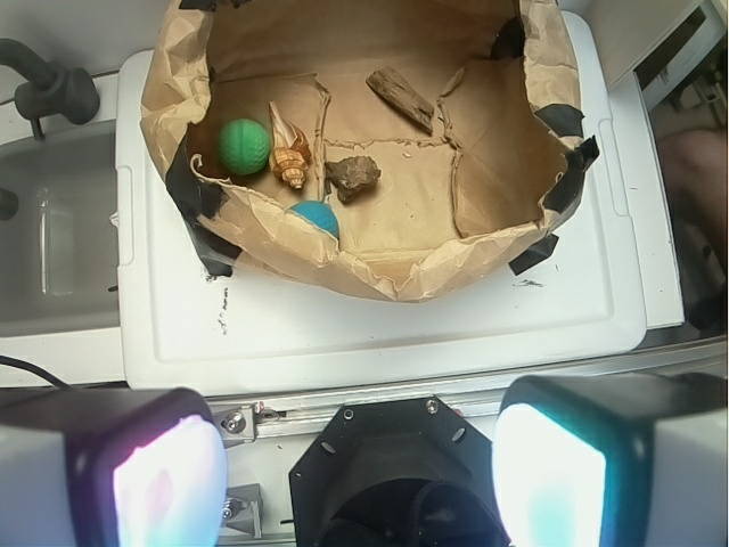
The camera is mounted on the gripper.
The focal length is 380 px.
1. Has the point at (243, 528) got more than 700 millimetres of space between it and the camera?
No
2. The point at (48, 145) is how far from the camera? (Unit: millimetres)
333 millimetres
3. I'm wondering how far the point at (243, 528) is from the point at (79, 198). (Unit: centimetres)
31.6 centimetres
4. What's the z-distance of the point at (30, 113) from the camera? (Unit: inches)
12.0 inches
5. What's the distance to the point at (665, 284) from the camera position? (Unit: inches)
11.3 inches
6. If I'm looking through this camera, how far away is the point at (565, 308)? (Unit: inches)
11.3 inches
